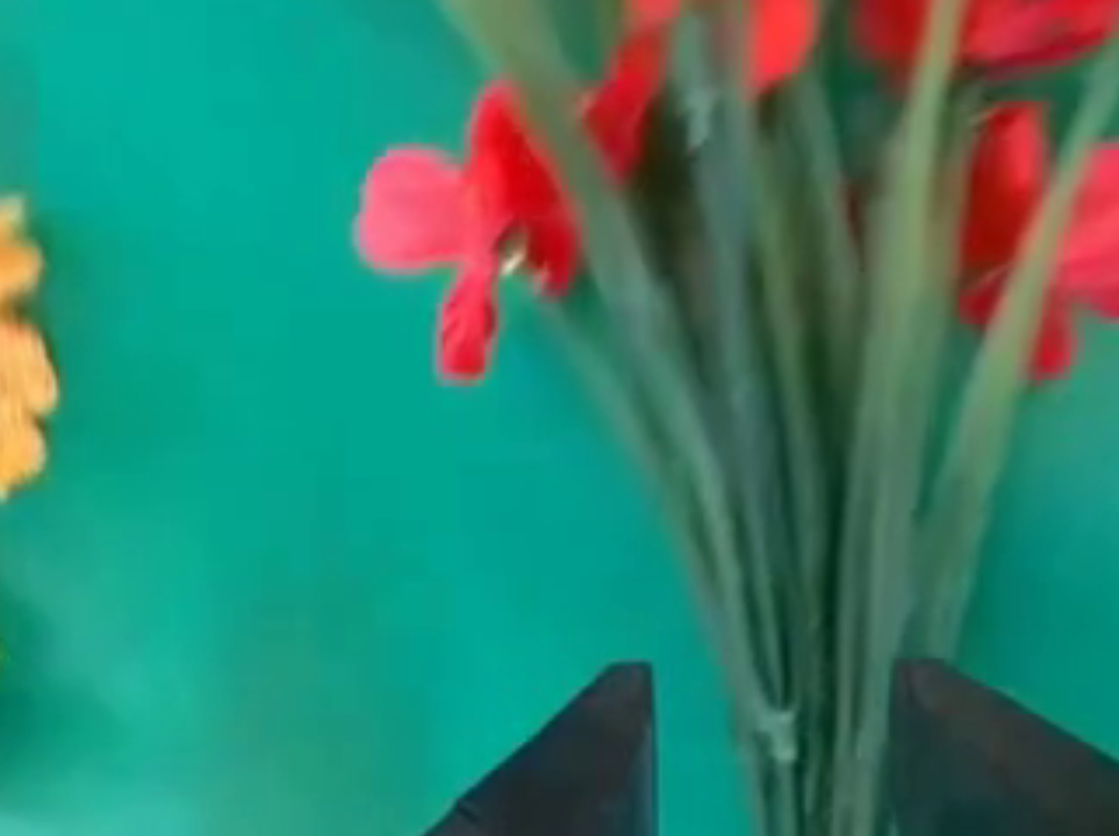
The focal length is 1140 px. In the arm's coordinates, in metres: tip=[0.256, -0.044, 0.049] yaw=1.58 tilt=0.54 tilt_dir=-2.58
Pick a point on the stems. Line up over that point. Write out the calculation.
Stems: pixel (845, 782)
Spot straight below the gripper: (823, 694)
Offset right in the image ~ 0.003 m
Offset up in the image ~ -0.011 m
Image right, in the arm's axes = (cos(yaw), sin(yaw)) = (cos(1.58), sin(1.58)) = (-0.009, 1.000)
Image up, in the arm's axes = (-sin(yaw), cos(yaw)) = (-1.000, -0.009)
Move = offset right * image right + offset up * image up = 0.003 * (-0.009, 1.000) + (-0.011) * (-1.000, -0.009) = (0.011, 0.003) m
Target = tip + move = (0.256, -0.044) + (0.011, 0.003) = (0.267, -0.041) m
Length of the move = sqrt(0.011**2 + 0.003**2) = 0.011 m
Already lined up (within 0.02 m)? 0.011 < 0.02, so yes
